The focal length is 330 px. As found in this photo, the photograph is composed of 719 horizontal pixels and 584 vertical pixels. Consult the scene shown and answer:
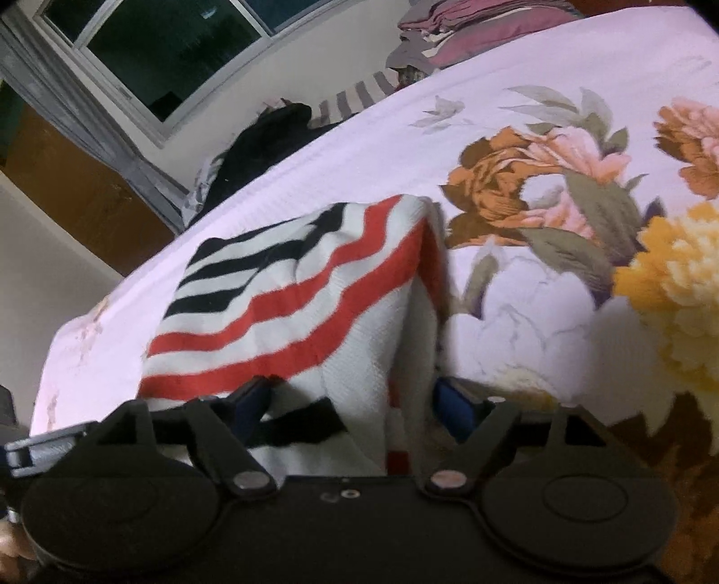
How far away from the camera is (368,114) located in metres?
0.34

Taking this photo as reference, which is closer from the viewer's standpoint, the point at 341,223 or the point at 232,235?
the point at 341,223

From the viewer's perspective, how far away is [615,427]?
0.09 m

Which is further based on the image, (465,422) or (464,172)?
(464,172)

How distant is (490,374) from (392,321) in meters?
0.05

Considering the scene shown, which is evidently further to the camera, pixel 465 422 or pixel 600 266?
pixel 600 266

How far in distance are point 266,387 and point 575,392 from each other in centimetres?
12.9

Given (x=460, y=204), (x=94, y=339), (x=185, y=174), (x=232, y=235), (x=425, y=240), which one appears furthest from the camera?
(x=185, y=174)

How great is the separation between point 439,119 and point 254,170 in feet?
2.89

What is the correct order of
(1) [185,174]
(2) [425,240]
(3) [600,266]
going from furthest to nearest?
(1) [185,174]
(2) [425,240]
(3) [600,266]

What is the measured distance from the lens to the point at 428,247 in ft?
0.57

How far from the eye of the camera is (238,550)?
0.04m

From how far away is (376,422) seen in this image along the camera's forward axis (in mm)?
112

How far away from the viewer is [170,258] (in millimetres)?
457

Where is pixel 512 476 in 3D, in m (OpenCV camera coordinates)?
(0.031, 0.033, 0.054)

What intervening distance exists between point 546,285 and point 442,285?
0.186 feet

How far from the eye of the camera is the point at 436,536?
0.141 feet

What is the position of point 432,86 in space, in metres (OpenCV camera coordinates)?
(0.087, -0.240, 0.298)

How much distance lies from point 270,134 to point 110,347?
93.3 cm

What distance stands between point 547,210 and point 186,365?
23.7 centimetres

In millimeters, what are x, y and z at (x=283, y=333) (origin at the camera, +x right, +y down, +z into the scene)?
(-33, 12, 156)

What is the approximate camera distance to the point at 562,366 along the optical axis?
0.392 ft

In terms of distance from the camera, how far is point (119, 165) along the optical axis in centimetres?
145.5
